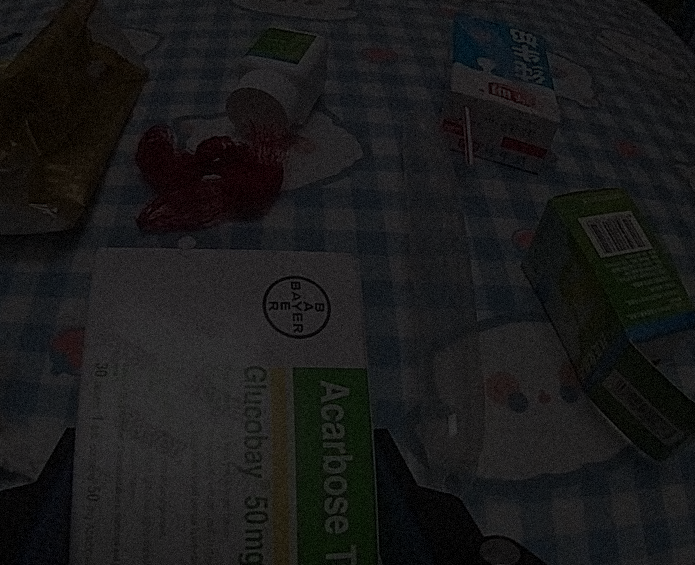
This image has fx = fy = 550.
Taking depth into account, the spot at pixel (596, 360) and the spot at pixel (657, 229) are 141 millimeters apart.
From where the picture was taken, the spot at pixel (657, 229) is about 306 millimeters away.
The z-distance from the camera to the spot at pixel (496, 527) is 191 millimeters.
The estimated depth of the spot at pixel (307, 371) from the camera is 113 millimeters.
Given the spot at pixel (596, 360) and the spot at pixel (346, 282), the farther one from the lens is the spot at pixel (596, 360).
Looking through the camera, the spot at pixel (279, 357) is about 113 millimeters away.
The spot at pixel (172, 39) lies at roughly 372 millimeters from the camera.
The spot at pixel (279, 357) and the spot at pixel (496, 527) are 132 millimeters apart.
